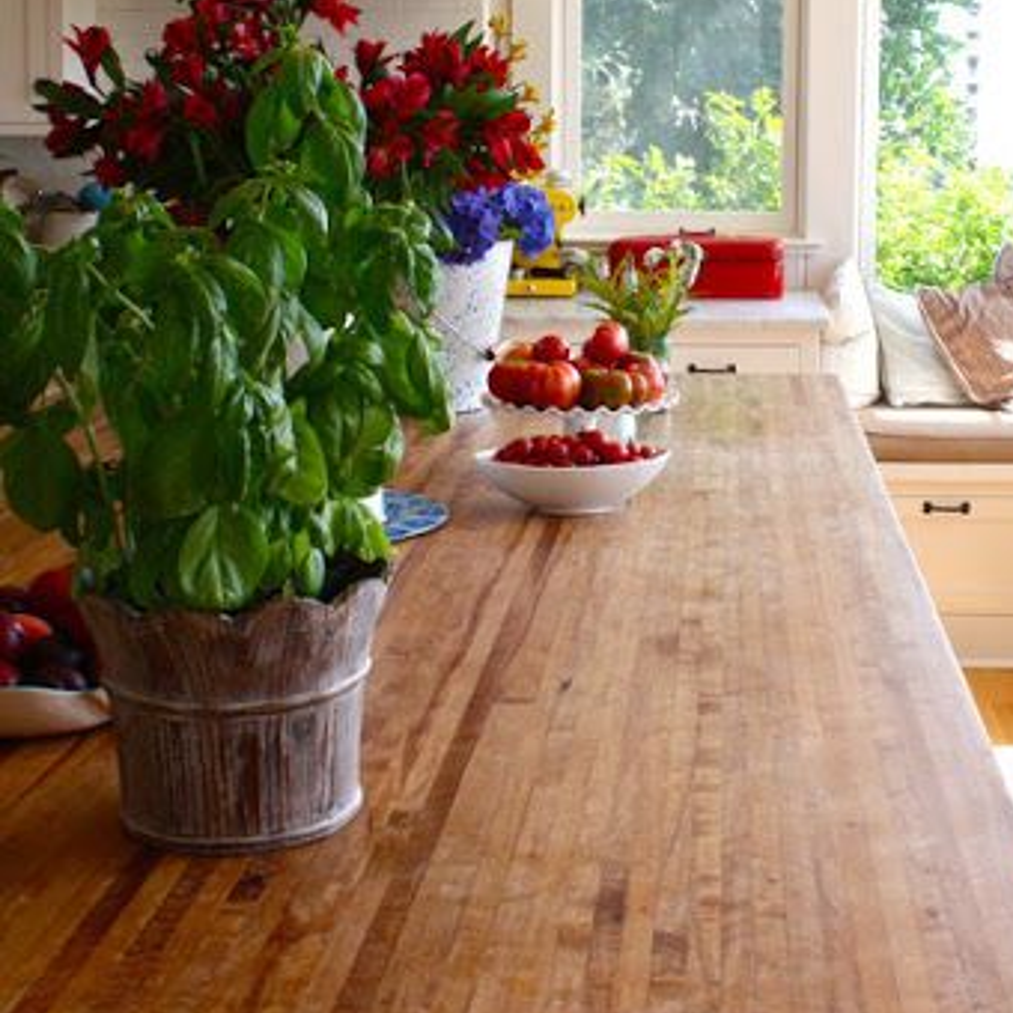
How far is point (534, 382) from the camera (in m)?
2.725
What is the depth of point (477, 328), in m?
2.951
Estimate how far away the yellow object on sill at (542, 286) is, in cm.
530.9
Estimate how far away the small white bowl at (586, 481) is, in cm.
234.2
